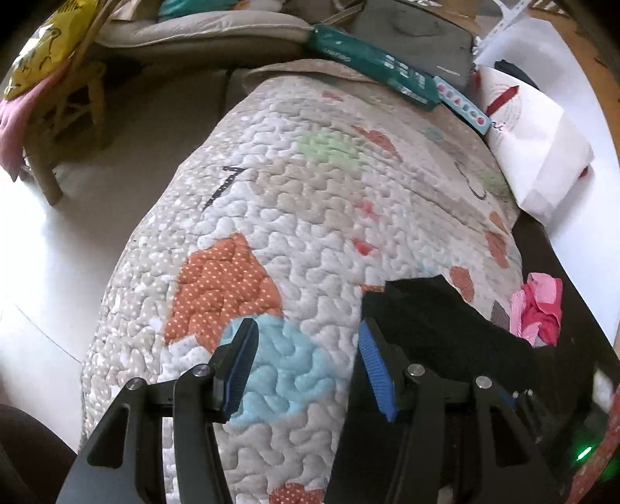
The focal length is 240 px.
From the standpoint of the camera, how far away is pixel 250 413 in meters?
0.135

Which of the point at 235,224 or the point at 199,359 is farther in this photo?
the point at 235,224

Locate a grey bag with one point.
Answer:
(410,35)

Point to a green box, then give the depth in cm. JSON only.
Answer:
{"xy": [371, 62], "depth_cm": 36.9}

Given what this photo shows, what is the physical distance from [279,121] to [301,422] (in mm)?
331

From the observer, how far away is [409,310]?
0.196 m

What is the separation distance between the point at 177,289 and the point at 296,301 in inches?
3.68

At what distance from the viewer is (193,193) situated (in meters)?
0.210

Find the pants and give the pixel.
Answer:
(438, 314)

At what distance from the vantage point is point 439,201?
1.117 feet

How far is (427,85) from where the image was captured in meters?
0.406

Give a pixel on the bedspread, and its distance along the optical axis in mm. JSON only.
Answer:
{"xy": [294, 202], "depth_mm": 223}

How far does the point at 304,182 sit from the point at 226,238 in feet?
0.340

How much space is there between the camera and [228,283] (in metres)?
0.172

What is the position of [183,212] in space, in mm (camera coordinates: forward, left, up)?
(198, 118, 46)

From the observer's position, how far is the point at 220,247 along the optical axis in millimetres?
183

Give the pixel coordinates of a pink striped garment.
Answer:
(538, 306)

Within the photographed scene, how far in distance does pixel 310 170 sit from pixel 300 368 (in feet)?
0.658

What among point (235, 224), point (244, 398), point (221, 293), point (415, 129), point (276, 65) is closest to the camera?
point (244, 398)

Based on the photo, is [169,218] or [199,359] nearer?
[199,359]

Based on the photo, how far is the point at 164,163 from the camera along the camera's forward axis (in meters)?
0.573

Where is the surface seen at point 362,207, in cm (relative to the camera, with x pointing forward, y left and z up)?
(26.1, -6.1, 6.1)

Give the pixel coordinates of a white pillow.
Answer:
[531,143]
